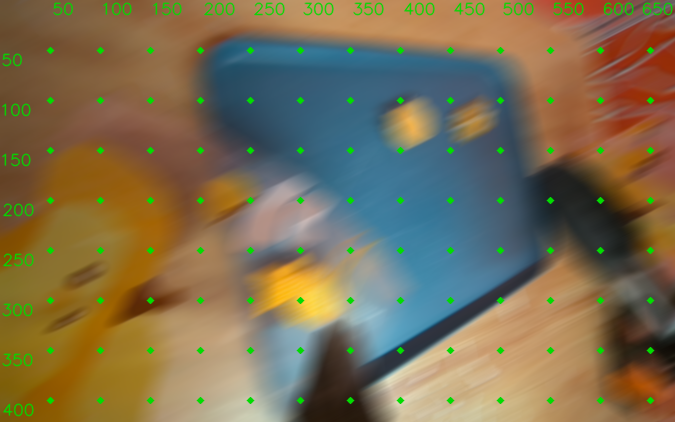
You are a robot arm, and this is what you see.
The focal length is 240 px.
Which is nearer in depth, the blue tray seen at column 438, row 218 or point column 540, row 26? blue tray seen at column 438, row 218
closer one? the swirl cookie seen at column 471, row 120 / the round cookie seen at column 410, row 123 round cookie
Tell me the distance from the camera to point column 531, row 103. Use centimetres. 36.4
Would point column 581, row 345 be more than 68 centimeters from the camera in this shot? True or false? false
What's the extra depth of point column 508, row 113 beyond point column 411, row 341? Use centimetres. 10.5
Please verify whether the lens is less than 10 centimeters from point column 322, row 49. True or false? false
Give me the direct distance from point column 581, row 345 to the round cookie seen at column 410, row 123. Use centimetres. 42.2
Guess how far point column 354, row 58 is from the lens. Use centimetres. 22.5
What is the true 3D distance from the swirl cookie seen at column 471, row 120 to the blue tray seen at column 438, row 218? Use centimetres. 11.6
